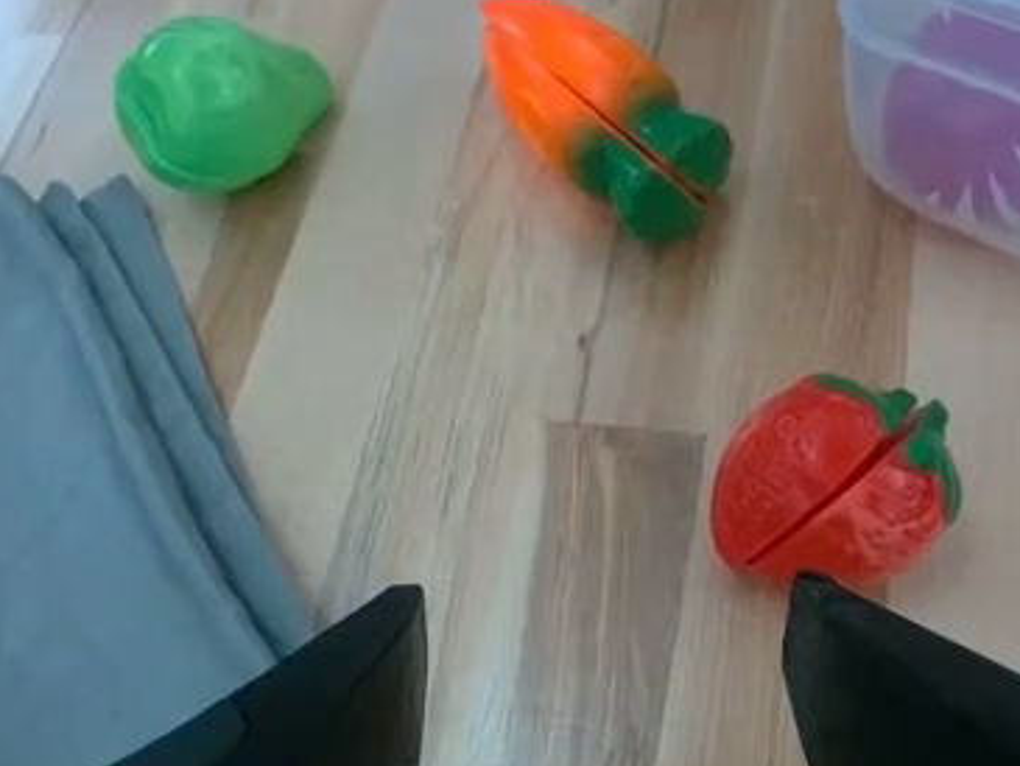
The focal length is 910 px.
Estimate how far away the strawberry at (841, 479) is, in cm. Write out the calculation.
Real size ≈ 4.7 cm
Edges: (714, 479), (959, 479)
Apparent size = 959 − 714 = 245 px
Depth = focal length × real size / apparent size = 910 × 4.7 / 245 = 17.5 cm
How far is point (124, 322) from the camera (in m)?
0.267
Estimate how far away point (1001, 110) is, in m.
0.173
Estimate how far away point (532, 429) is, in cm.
23.1
